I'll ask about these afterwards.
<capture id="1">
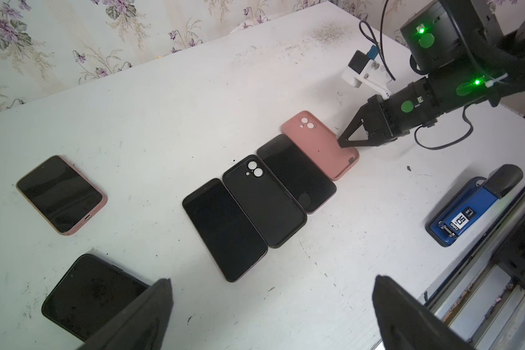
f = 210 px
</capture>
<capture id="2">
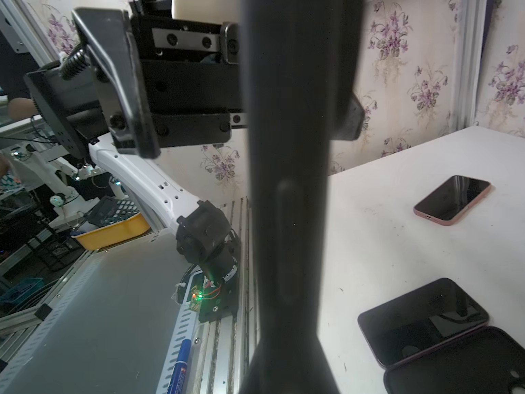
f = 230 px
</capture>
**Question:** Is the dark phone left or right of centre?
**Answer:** right

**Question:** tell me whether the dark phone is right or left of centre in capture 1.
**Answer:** left

